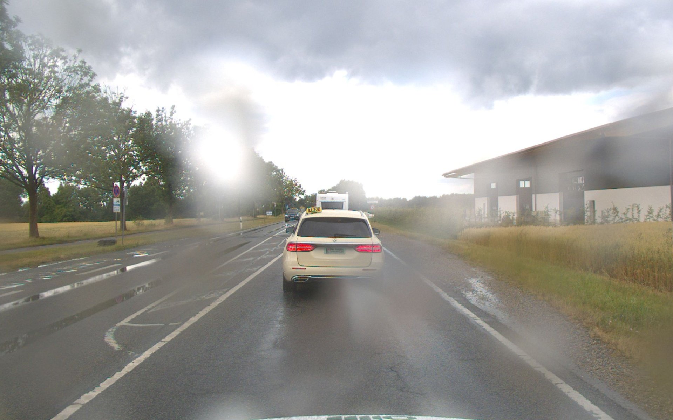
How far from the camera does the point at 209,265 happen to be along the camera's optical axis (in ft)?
52.0

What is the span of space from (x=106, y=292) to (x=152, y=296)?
1325 millimetres

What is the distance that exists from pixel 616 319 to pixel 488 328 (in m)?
1.62

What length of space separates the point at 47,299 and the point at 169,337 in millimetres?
4734

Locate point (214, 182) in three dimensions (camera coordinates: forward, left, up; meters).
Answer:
(71.97, 16.22, 2.89)

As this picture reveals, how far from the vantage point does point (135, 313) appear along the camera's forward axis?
8478 millimetres

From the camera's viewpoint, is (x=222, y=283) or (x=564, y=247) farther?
(x=564, y=247)

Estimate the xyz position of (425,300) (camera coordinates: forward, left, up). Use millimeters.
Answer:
(9481, -1389, -1503)

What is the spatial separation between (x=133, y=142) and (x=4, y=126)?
22.6 m

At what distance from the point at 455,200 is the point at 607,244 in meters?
22.4

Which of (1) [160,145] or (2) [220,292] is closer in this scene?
(2) [220,292]

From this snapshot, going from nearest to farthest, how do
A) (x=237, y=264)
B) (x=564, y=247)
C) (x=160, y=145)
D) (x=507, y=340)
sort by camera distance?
1. (x=507, y=340)
2. (x=237, y=264)
3. (x=564, y=247)
4. (x=160, y=145)

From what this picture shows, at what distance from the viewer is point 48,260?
66.7ft

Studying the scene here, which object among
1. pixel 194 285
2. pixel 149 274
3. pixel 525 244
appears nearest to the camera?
pixel 194 285

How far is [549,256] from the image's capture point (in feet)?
62.6

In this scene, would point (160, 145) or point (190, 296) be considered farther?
point (160, 145)

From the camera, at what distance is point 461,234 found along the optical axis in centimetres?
3219

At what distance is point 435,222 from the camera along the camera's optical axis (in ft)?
141

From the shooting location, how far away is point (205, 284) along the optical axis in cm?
1155

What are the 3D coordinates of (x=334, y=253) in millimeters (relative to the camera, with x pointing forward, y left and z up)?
(9320, 123, -735)

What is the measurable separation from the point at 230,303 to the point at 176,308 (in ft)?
2.87

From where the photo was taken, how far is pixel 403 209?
61.6 meters

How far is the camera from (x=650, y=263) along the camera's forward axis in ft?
43.1
